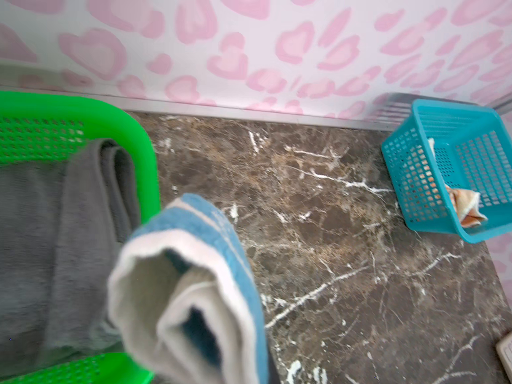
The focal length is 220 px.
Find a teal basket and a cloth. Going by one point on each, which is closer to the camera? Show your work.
Teal basket: at (476, 162), depth ≈ 58.1 cm
Cloth: at (30, 225), depth ≈ 23.3 cm
Compare the depths: 23.3 < 58.1
Answer: cloth
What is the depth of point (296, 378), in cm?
32.2
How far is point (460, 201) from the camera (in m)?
0.38
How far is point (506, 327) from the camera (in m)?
0.52
